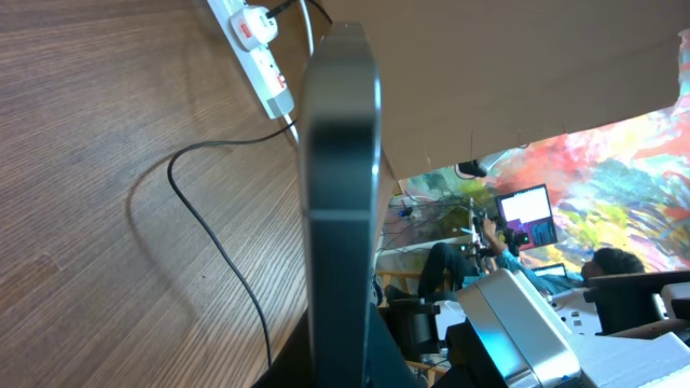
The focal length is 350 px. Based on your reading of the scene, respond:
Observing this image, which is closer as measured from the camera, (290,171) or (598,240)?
(290,171)

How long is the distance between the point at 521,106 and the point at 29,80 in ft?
2.79

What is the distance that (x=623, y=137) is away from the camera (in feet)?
6.81

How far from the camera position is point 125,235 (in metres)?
0.30

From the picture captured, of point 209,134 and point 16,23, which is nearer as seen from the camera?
point 16,23

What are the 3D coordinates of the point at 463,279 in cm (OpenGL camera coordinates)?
(58.3, -41.6, -173.0)

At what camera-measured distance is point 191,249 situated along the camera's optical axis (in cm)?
35.8

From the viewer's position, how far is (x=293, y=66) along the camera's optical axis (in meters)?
0.63

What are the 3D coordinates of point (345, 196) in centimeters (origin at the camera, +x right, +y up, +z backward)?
(0.0, 0.0, -4.8)

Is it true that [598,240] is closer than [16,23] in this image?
No

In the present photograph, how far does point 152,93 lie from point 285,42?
0.33 metres

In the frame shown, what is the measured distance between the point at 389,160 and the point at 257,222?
0.57 metres

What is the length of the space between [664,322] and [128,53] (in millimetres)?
472

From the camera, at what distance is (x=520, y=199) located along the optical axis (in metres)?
2.34

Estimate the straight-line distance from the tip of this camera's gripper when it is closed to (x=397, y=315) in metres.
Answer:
0.48

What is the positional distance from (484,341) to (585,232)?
9.321 ft

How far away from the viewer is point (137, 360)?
28.8 centimetres

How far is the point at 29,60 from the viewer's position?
0.27m

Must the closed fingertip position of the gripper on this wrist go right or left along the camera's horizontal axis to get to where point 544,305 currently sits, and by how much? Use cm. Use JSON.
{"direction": "right", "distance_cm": 7.4}

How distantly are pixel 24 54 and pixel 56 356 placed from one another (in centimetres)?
22.5

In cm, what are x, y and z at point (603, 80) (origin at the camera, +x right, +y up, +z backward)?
(55.4, 24.9, -74.3)

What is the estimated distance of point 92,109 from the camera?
0.984 ft

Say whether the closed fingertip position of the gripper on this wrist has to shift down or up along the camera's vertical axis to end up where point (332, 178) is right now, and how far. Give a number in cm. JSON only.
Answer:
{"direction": "up", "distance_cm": 3.6}

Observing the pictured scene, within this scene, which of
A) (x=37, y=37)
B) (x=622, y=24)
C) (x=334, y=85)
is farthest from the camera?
(x=622, y=24)

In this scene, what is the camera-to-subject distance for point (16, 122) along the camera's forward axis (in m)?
0.25

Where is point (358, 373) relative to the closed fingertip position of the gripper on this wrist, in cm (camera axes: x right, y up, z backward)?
(0.3, 0.2, 3.3)

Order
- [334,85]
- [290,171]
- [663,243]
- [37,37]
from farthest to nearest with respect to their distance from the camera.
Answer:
[663,243] > [290,171] > [37,37] > [334,85]
